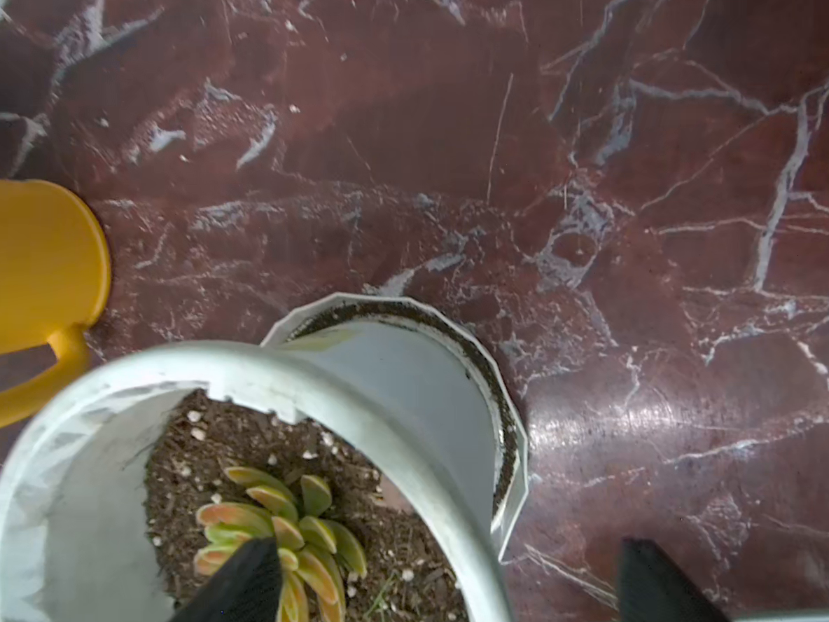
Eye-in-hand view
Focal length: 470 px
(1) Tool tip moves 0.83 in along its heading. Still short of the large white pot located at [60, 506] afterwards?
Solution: yes
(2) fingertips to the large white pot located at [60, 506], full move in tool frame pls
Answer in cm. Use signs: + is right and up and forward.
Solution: [-12.8, -4.0, 4.7]
